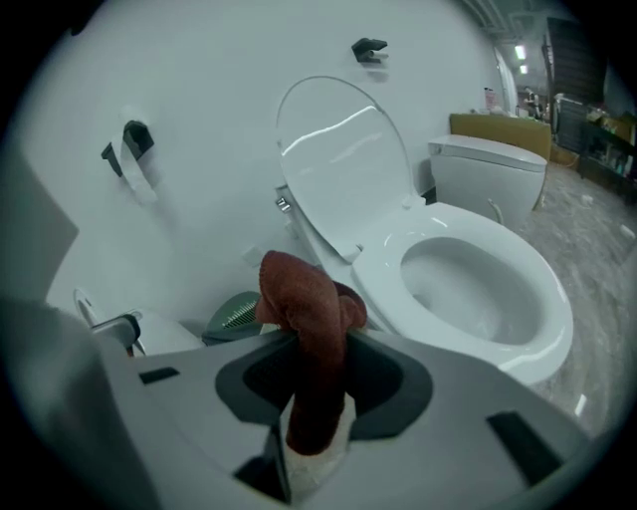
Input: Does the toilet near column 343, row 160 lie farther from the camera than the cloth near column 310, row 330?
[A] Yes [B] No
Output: [A]
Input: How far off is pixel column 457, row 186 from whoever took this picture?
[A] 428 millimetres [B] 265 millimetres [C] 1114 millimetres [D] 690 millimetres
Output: [D]
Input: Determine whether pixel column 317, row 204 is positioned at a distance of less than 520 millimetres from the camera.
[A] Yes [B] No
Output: [A]
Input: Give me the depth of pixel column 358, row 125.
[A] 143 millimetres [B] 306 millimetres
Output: [B]
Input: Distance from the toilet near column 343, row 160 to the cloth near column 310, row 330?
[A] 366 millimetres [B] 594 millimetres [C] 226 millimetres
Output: [A]
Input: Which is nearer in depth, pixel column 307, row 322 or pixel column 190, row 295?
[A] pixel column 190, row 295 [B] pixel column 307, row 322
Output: [B]
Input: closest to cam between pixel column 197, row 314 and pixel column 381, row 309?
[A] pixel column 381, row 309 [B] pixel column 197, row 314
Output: [A]
